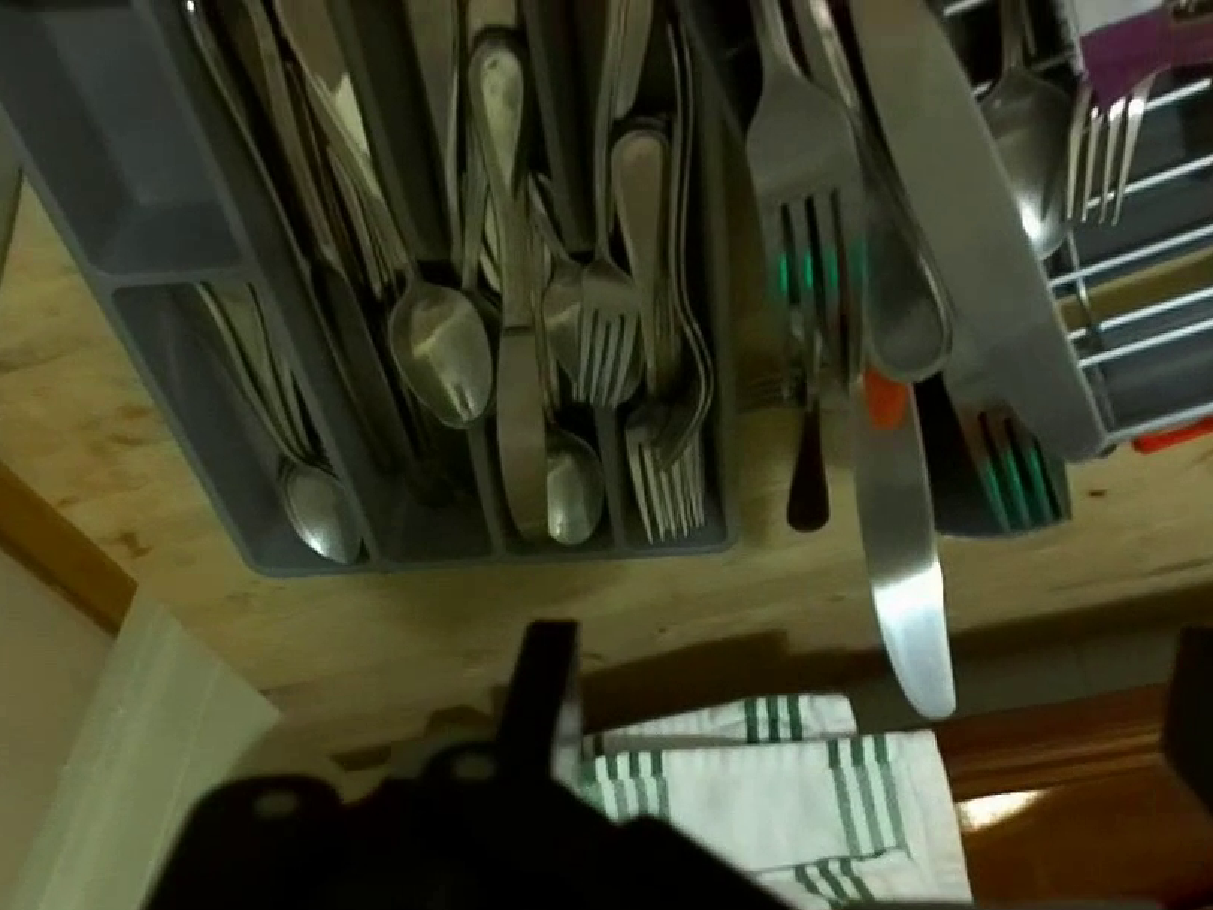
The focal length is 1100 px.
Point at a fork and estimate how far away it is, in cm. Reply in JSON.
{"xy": [804, 151], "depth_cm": 26.5}
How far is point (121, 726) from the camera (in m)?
1.02
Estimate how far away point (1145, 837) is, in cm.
55.5
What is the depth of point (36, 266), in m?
0.49
